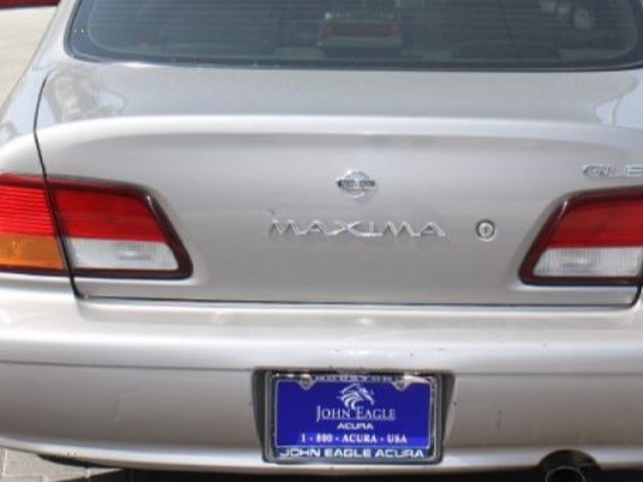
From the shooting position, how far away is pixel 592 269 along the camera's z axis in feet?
10.9

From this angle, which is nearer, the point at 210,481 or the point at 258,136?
the point at 258,136

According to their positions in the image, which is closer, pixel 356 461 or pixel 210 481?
pixel 356 461

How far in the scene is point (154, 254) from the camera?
3323 millimetres

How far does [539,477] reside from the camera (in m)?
3.62

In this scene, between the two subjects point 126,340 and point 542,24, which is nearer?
point 126,340

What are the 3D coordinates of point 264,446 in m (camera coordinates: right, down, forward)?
(-0.12, 0.45, 3.31)

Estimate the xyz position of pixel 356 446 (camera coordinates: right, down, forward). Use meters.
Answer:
(0.08, 0.45, 3.32)

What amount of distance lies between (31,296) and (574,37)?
154 centimetres

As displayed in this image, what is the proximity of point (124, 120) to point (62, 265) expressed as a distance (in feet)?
1.16

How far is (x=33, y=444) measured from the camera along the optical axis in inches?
134

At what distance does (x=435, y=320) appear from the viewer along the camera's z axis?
3287 millimetres

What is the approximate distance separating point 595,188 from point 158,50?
1194mm

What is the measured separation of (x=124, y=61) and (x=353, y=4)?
2.16 feet

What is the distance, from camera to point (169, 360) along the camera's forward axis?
3251 millimetres

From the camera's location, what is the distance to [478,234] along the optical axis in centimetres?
325

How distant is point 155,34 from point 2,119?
49 cm

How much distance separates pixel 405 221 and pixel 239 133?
1.34 feet

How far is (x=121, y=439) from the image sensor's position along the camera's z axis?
10.9 ft

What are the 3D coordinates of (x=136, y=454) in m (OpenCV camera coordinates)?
(-0.41, 0.47, 3.36)

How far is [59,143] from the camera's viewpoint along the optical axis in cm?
332
